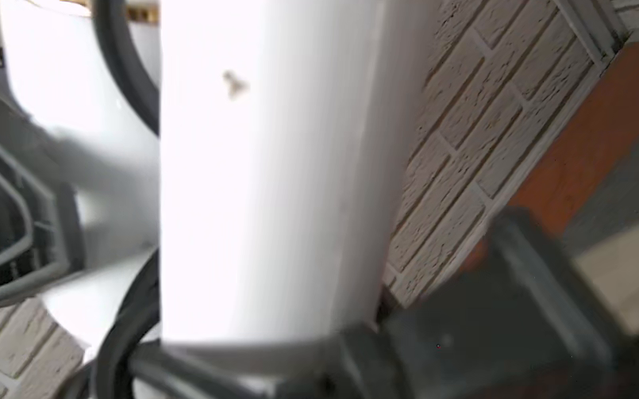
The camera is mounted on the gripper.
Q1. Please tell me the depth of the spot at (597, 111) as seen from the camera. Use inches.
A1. 27.4 in

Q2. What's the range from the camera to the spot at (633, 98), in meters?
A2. 0.670 m

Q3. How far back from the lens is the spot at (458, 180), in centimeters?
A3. 78.1 cm

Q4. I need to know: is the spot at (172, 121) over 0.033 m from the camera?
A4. Yes

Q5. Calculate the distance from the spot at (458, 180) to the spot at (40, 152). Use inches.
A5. 28.3 in

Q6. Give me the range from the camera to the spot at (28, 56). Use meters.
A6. 0.103 m

